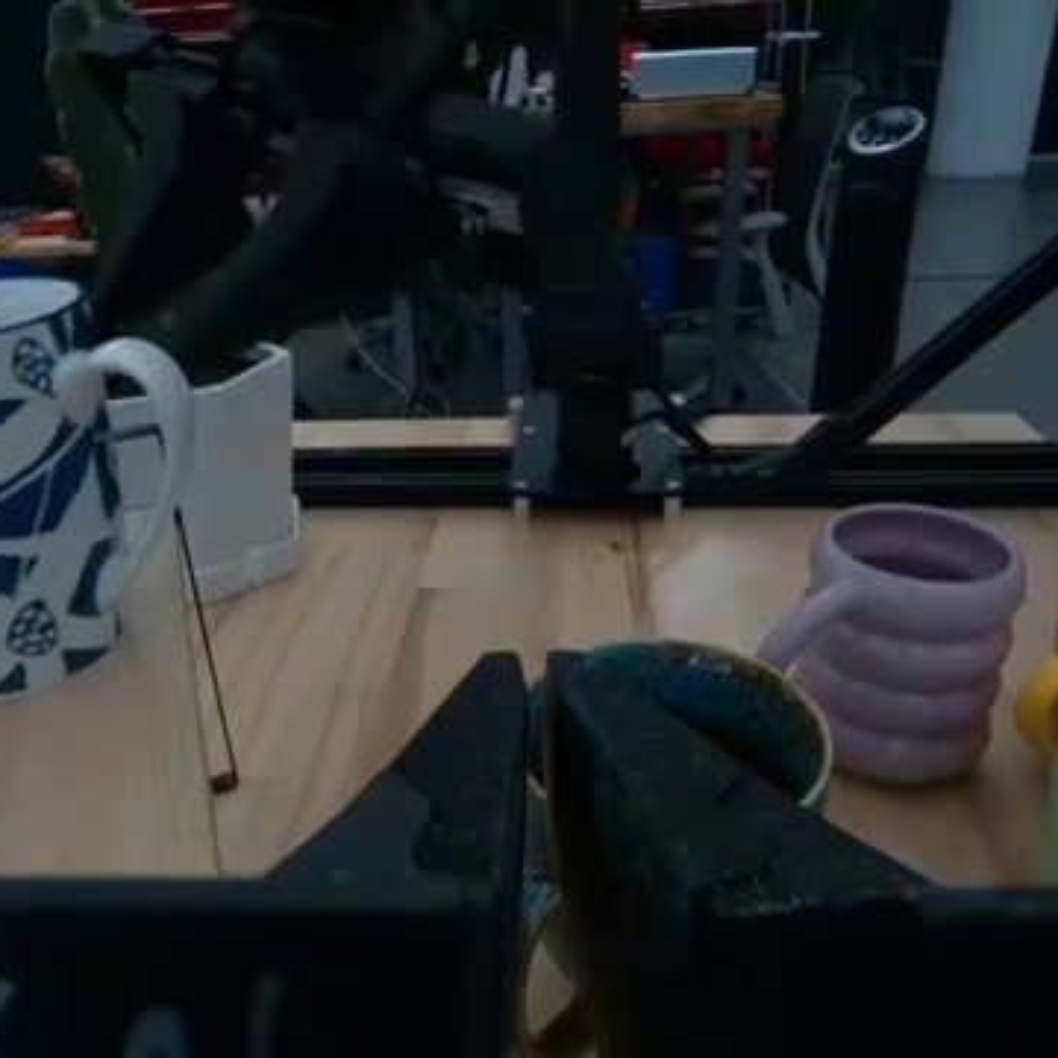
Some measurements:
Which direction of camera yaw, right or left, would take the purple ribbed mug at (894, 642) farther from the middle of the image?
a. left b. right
a
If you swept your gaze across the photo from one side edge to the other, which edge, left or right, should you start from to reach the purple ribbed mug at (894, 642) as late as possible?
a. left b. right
a
